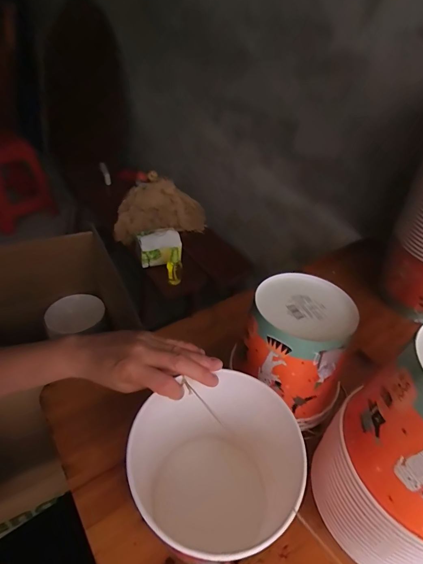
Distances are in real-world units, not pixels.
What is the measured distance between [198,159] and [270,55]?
0.523 m

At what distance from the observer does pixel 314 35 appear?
1121mm

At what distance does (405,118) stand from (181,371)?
0.799m

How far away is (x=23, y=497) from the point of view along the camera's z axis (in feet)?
2.115

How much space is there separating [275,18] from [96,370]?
124.9cm

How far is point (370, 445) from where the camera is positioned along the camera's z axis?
11.77 inches

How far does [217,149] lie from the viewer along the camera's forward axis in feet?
4.831

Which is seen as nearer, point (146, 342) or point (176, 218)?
point (146, 342)

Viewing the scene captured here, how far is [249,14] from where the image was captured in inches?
40.88

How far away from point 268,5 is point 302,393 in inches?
47.13

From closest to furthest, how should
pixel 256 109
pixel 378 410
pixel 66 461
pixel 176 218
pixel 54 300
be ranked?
pixel 378 410
pixel 66 461
pixel 54 300
pixel 176 218
pixel 256 109

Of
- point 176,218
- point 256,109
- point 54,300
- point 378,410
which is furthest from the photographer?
point 256,109

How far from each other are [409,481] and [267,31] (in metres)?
1.302

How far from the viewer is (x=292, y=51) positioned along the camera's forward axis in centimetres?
115.0

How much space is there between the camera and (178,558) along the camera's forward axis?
1.109 ft

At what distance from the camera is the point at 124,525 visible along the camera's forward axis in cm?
35.7

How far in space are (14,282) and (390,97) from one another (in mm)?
1033

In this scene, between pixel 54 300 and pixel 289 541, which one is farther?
pixel 54 300

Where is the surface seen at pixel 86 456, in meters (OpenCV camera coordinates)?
(-0.158, 0.220, 0.411)

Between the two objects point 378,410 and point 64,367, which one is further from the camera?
point 64,367

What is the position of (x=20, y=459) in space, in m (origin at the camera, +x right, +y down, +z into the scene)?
(-0.338, 0.313, 0.577)

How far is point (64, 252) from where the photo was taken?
828 millimetres

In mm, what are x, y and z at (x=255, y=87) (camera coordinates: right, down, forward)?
(168, -739, 1232)
